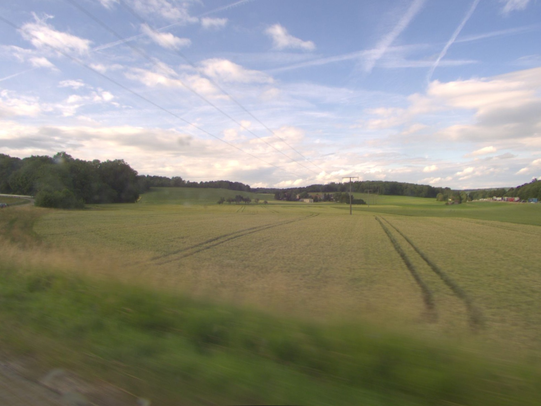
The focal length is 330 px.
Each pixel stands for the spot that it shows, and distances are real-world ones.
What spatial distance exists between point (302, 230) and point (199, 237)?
55.9 feet

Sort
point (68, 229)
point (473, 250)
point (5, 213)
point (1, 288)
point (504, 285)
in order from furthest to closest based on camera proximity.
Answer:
point (5, 213), point (68, 229), point (473, 250), point (504, 285), point (1, 288)

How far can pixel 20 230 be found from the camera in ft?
140

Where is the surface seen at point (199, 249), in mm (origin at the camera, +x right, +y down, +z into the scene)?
(-7264, 4542, 33744)

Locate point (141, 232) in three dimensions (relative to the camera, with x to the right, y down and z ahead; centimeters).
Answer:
(-1793, 392, 4568)

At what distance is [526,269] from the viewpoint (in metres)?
25.8

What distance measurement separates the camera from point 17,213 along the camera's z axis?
64.6m

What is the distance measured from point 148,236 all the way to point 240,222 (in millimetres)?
26810

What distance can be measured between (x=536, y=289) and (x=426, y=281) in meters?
6.21

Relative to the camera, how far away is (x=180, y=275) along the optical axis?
23.0 meters

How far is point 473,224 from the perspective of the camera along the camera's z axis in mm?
71366

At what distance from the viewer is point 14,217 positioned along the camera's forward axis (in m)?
60.0

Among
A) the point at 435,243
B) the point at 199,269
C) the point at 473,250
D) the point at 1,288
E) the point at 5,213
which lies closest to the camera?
the point at 1,288

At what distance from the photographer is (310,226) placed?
60.3 meters

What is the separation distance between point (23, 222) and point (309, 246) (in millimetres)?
48857

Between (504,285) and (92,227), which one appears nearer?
(504,285)

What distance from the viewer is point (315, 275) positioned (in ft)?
76.1

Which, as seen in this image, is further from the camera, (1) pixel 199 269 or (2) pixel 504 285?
(1) pixel 199 269

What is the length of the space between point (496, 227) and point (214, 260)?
192 ft

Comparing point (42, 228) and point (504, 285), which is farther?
point (42, 228)

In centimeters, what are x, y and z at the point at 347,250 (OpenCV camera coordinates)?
(746, 447, 3238)

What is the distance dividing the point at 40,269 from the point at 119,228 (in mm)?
45158

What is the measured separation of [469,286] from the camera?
67.1 ft
